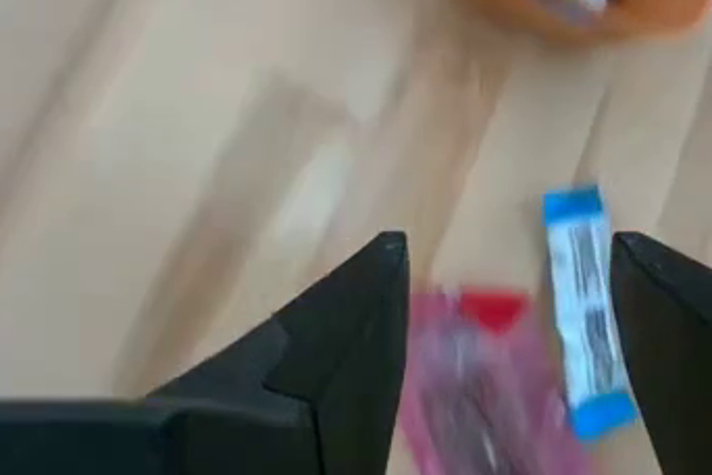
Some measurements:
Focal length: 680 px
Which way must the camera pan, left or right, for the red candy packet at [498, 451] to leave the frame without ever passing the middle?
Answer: left
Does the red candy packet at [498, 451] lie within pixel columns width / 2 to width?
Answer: yes
